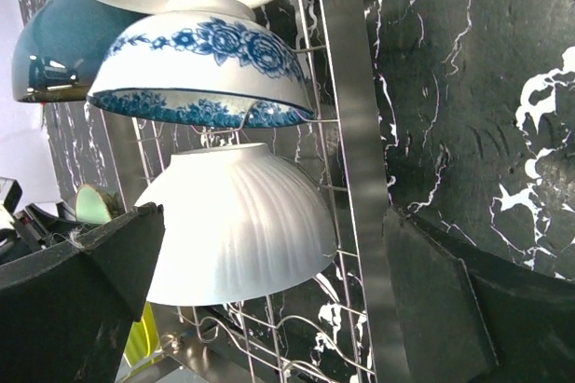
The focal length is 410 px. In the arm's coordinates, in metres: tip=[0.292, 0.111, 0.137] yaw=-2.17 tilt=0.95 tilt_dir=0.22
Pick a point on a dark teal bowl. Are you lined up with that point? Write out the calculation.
Dark teal bowl: pixel (59, 43)
Where the gripper would land, going straight down: (432, 150)
Gap right in the picture: about -0.192 m
Gap up in the picture: about 0.061 m
Picture right, in the arm's axes = (cos(yaw), sin(yaw)) = (cos(-2.17), sin(-2.17)) = (-0.564, -0.826)
Picture up, in the arm's axes = (-sin(yaw), cos(yaw)) = (0.826, -0.564)
Move = gap right * picture right + gap up * picture up = -0.192 * (-0.564, -0.826) + 0.061 * (0.826, -0.564) = (0.159, 0.124) m
Goal = tip + move = (0.292, 0.111) + (0.159, 0.124) = (0.451, 0.235) m
Length of the move = sqrt(0.159^2 + 0.124^2) = 0.202 m
Lined up (within 0.02 m)? 0.202 >= 0.02, so no
